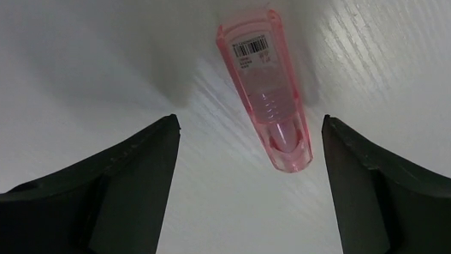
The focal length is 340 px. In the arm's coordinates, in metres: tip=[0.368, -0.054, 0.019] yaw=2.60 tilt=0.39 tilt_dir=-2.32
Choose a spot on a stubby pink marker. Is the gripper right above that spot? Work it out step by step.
Stubby pink marker: at (252, 46)
Spot straight below the gripper: (248, 119)
Gap right in the image ≈ 0.002 m
Gap up in the image ≈ 0.037 m
Image right, in the arm's axes = (cos(yaw), sin(yaw)) = (cos(2.60), sin(2.60)) = (-0.857, 0.516)
Image up, in the arm's axes = (-sin(yaw), cos(yaw)) = (-0.516, -0.857)
Move = gap right × image right + gap up × image up = 0.002 × (-0.857, 0.516) + 0.037 × (-0.516, -0.857) = (-0.021, -0.031) m
New position = tip + move = (0.368, -0.054) + (-0.021, -0.031) = (0.347, -0.085) m
Length of the move = √((-0.021)² + (-0.031)²) = 0.037 m
Lined up (within 0.02 m)? 0.037 ≥ 0.02, so no
